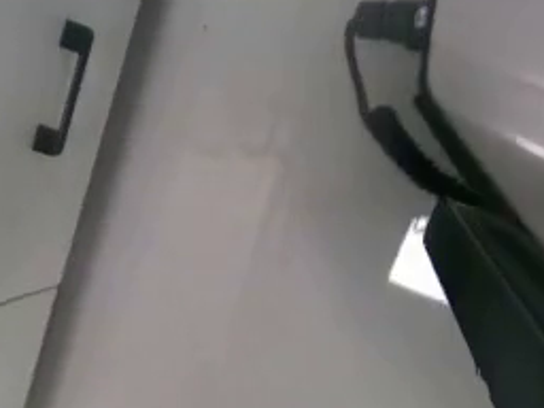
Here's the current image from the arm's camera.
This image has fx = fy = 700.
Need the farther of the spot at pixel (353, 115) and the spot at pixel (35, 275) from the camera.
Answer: Between the spot at pixel (353, 115) and the spot at pixel (35, 275), the object deeper in the scene is the spot at pixel (353, 115).
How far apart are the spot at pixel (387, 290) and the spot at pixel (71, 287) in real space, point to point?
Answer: Between the spot at pixel (387, 290) and the spot at pixel (71, 287), the distance is 13.9 inches.
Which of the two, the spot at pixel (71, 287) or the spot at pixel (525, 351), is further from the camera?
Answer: In terms of distance to the camera, between the spot at pixel (71, 287) and the spot at pixel (525, 351) the larger belongs to the spot at pixel (71, 287).
